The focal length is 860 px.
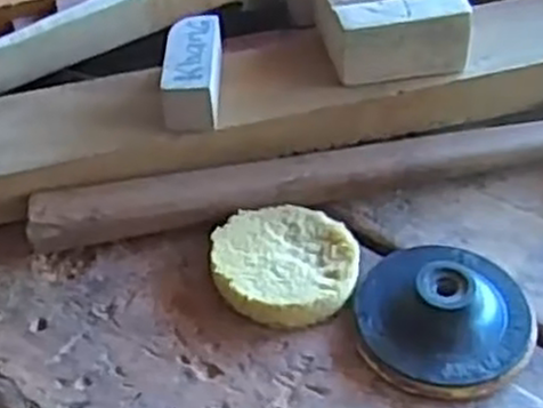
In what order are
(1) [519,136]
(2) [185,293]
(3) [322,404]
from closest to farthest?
1. (3) [322,404]
2. (2) [185,293]
3. (1) [519,136]

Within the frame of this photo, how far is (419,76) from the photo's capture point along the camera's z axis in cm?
51.6

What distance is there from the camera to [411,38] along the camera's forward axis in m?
0.50

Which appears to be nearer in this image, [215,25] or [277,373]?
[277,373]

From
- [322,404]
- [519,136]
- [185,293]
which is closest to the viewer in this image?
[322,404]

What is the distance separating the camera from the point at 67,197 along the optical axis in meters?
0.47

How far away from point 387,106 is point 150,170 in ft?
0.49

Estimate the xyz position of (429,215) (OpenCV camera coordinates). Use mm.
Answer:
(92, 7, 504)

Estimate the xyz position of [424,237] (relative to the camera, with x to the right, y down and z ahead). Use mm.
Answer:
(88, 19, 492)

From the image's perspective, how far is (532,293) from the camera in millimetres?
464

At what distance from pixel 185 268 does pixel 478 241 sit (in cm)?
16.6

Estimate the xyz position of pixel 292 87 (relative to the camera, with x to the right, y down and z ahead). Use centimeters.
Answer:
(1.3, -7.1, 52.4)

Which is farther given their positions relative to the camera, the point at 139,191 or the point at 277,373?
the point at 139,191

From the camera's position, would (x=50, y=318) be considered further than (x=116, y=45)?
No

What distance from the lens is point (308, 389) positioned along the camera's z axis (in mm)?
424

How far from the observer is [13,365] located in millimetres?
433

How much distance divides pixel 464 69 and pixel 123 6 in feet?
0.71

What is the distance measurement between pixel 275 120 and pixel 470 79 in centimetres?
12.4

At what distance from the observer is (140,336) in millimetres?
447

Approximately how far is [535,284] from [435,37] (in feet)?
0.50

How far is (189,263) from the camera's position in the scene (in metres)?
0.48

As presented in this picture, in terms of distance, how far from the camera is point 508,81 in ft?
1.74

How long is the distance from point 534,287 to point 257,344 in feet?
0.50
